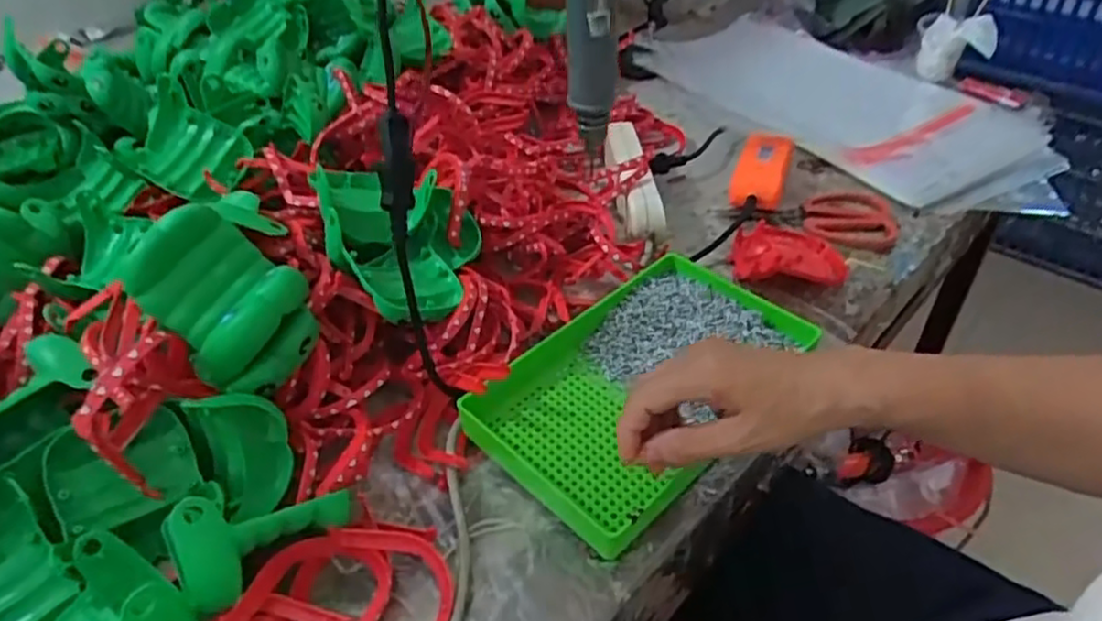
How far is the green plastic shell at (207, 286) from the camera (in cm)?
46.4
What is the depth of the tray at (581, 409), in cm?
52.5
